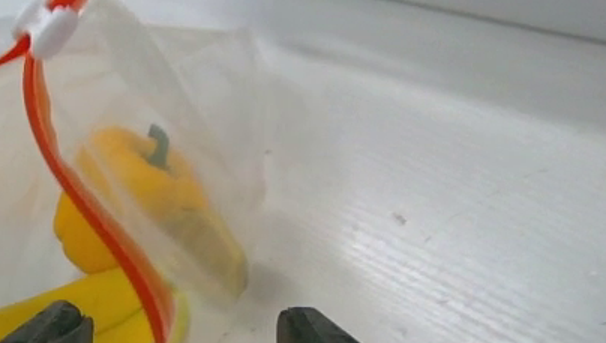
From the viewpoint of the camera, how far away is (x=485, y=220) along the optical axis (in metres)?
0.35

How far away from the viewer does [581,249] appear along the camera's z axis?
33.7 centimetres

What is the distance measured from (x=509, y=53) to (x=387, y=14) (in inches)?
2.92

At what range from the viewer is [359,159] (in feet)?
1.26

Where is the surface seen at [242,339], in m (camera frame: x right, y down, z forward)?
(-0.035, 0.097, 0.365)

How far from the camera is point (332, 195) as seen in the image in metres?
0.38

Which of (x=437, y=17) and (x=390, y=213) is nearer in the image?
(x=390, y=213)

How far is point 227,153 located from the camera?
0.40 meters

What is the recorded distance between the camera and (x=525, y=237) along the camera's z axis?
1.133 ft

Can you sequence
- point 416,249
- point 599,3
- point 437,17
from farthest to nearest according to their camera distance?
1. point 437,17
2. point 416,249
3. point 599,3

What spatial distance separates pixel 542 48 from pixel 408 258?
133 mm

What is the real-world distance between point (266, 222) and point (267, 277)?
0.03 metres

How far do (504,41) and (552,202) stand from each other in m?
0.10

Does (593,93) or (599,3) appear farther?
(593,93)

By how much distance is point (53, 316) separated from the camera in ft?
0.40

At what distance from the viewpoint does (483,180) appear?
36.2cm

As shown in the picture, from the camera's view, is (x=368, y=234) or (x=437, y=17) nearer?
(x=368, y=234)

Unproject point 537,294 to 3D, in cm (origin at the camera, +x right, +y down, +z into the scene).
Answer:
(11.3, 6.1, 33.4)

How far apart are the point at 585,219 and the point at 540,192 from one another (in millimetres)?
24

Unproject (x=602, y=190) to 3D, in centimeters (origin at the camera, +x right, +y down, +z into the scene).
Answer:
(14.3, 1.1, 34.4)

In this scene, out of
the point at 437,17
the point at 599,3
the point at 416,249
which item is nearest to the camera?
the point at 599,3

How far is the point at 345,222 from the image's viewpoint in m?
0.37

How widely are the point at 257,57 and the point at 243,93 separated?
0.03 metres
